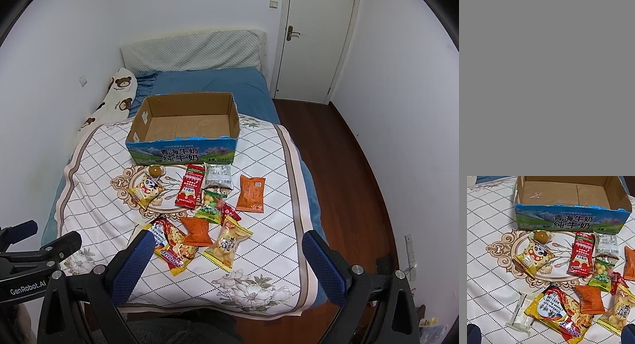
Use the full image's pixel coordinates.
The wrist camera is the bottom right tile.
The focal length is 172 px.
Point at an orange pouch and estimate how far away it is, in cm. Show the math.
Location: (589, 299)
Opposite edges: (586, 284), (593, 315)
Size in pixels = sqrt((593 - 586)^2 + (315 - 284)^2) = 32 px
Physical size ≈ 8.3 cm
Distance from the camera = focal length * physical size / size in pixels = 172 * 8.3 / 32 = 44.6 cm
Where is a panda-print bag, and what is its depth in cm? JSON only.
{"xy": [533, 257], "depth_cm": 47.0}
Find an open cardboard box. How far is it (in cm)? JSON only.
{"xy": [571, 217], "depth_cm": 43.9}
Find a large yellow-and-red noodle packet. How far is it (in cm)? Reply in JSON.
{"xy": [563, 314], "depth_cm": 42.7}
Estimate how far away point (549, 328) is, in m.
0.424
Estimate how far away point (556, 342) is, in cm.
40.4
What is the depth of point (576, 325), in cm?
41.9
